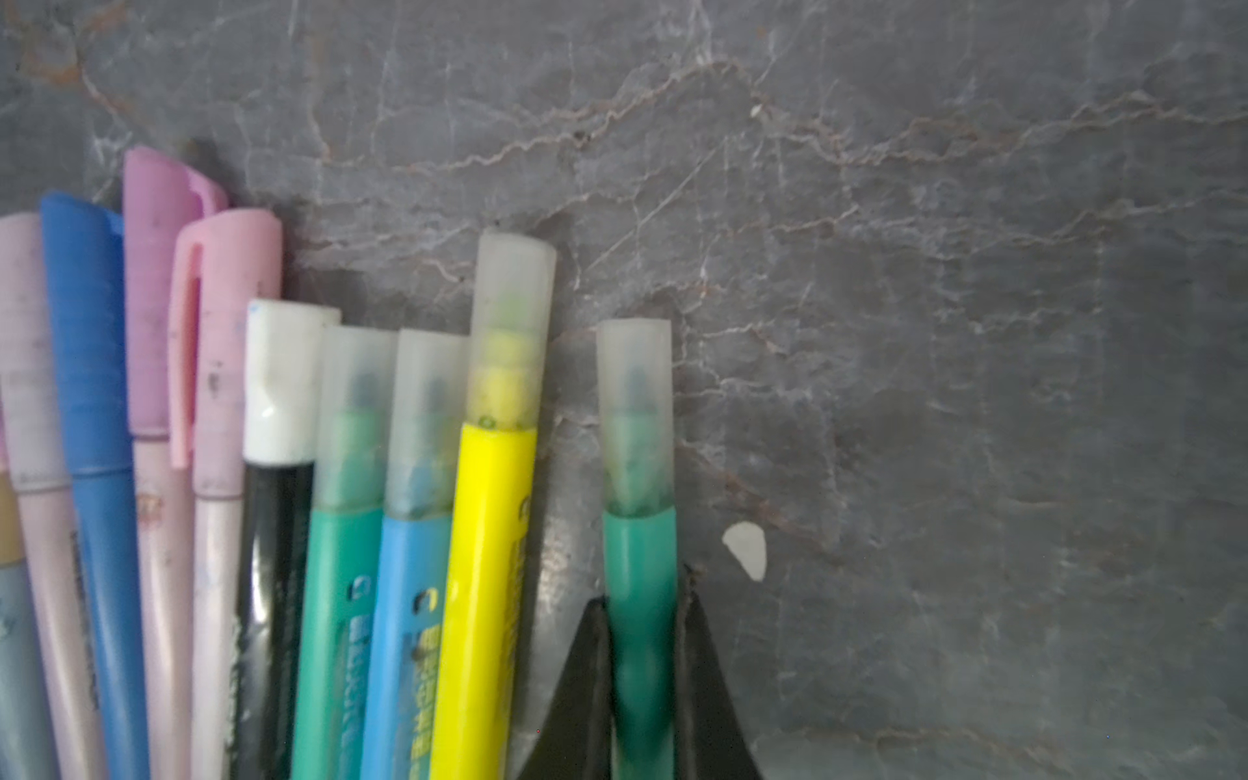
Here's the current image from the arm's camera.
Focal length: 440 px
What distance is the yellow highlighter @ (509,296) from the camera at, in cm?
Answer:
The yellow highlighter @ (509,296) sits about 8.4 centimeters away.
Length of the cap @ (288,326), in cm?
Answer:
Approximately 3.1 centimeters.
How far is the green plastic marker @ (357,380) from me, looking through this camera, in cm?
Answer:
The green plastic marker @ (357,380) sits about 9.1 centimeters away.
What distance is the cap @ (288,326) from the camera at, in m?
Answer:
About 0.088 meters.
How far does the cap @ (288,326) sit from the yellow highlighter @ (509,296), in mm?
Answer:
Looks like 46 millimeters.
